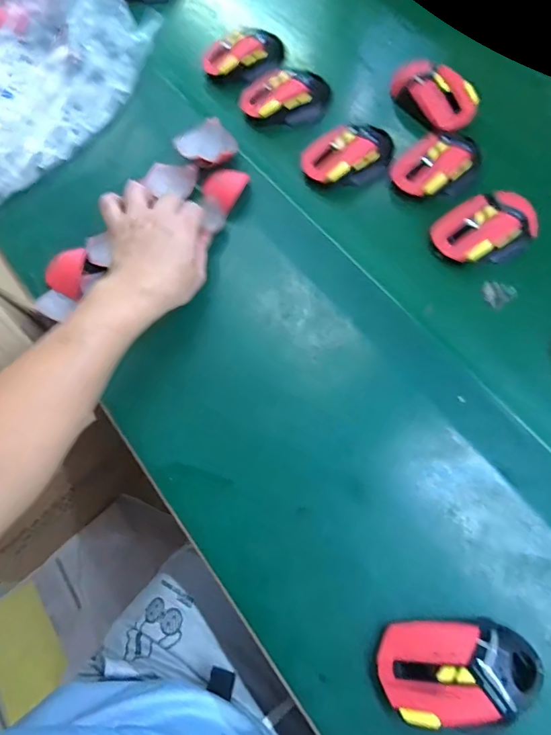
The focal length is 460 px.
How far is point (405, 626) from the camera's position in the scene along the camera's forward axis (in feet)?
1.167

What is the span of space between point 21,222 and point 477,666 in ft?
2.009

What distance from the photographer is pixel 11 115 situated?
1.827 feet

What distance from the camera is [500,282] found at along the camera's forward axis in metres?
0.482

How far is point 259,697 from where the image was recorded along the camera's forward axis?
449 millimetres

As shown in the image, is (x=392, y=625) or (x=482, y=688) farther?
(x=392, y=625)

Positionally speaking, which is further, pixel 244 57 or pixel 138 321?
pixel 244 57

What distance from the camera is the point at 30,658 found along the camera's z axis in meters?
0.948

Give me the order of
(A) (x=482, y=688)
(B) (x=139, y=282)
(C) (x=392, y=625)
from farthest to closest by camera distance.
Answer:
(B) (x=139, y=282) > (C) (x=392, y=625) > (A) (x=482, y=688)

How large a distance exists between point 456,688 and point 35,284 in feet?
1.769

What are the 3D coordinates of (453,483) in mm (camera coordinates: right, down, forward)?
(162, 106, 417)

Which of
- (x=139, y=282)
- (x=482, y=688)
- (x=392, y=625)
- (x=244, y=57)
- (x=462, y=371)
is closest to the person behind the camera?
(x=482, y=688)

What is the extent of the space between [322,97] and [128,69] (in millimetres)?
262

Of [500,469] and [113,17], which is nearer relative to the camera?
[500,469]

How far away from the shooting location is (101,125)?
58.9cm

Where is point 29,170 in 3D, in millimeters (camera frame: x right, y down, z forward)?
(-297, -237, 553)

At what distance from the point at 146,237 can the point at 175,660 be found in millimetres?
421

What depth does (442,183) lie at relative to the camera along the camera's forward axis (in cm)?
51.3

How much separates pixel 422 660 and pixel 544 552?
0.135 meters

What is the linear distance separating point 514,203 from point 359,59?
51.5 cm

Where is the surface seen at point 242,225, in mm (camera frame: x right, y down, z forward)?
(-37, -163, 524)

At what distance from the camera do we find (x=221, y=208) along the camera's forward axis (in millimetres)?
510

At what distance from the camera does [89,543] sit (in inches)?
40.69
